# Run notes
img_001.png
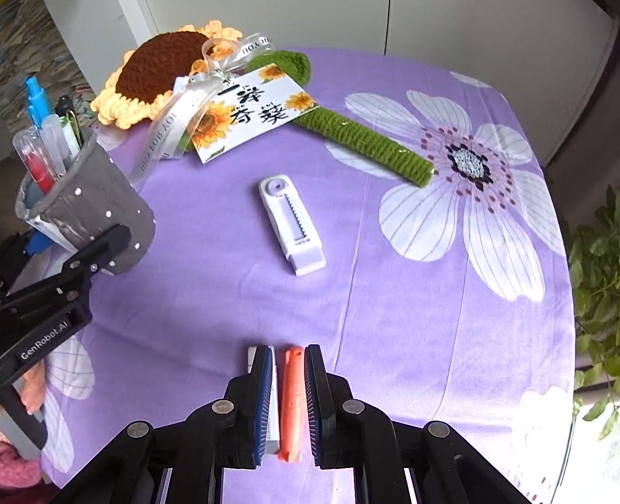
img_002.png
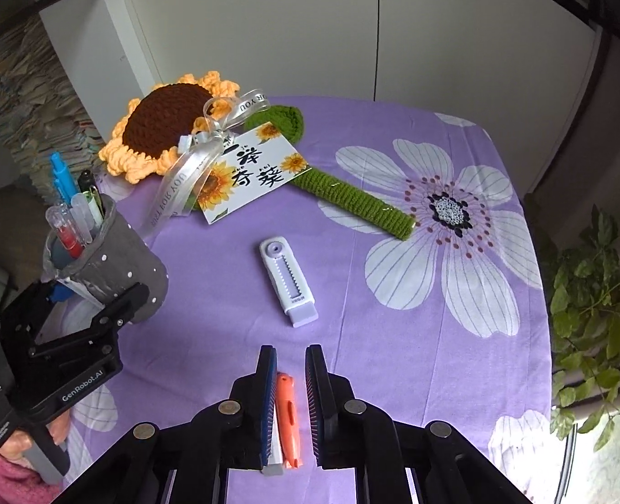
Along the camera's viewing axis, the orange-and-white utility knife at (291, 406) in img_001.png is 13.7 centimeters out.
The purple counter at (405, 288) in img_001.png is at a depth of 17.7 centimeters.
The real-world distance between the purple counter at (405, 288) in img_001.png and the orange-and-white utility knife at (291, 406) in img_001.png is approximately 10.3 centimeters.
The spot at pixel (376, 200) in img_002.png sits 24.6 centimeters from the camera.
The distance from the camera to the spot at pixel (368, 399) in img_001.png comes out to 14.6 centimeters.
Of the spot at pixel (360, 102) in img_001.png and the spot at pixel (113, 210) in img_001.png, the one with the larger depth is the spot at pixel (360, 102) in img_001.png.
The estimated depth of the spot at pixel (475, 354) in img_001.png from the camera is 15.5 centimeters.
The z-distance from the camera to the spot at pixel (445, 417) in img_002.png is 16.3 centimeters.
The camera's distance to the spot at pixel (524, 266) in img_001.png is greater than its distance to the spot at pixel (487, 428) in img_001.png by 5.2 centimeters.
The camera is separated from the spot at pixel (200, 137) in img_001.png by 21.8 centimeters.
